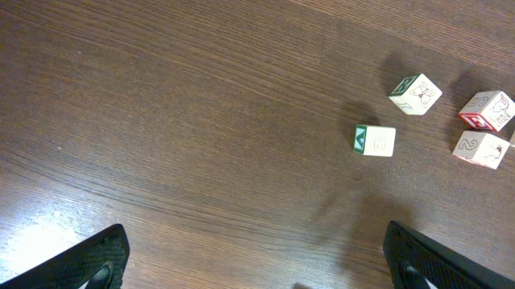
<question>To set a cup down right next to the pale block at pixel x=479, y=148, which side of the image should it go on, right or left?</question>
<answer>right</answer>
<question>After a quarter turn clockwise, is the pale block at pixel x=479, y=148 below or above the green-faced cube at pixel x=374, y=139?</question>
<answer>below</answer>
<question>A gripper heading camera-right to come level with the green-faced cube at pixel x=374, y=139 halts here. Which error is this, stopped short or overshot?</question>
<answer>stopped short</answer>
